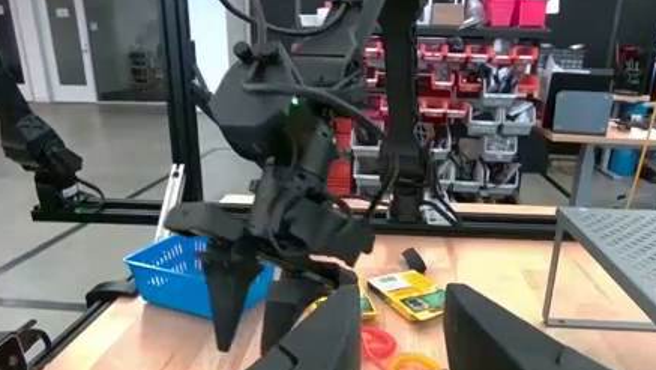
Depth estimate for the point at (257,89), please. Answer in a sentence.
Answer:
Its depth is about 14.2 inches.
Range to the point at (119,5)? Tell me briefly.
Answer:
200.1 inches or so.
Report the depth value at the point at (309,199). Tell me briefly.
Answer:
Looks like 15.8 inches.
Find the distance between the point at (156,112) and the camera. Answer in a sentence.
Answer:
I'd estimate 210.8 inches.
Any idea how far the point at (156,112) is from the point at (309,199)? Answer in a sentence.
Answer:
They're about 209.9 inches apart.
